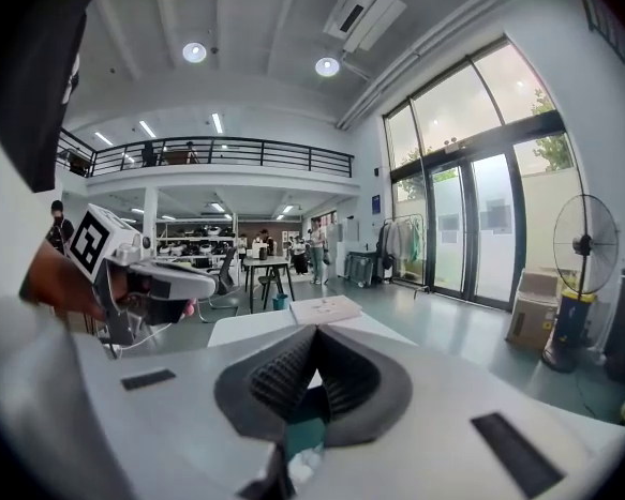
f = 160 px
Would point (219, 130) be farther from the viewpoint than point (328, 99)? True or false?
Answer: true
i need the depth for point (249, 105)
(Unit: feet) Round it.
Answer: 11 feet
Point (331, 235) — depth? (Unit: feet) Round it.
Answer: 18 feet
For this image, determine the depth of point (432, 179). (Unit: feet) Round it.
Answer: 9 feet
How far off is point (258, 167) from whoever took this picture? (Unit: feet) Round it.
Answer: 11 feet
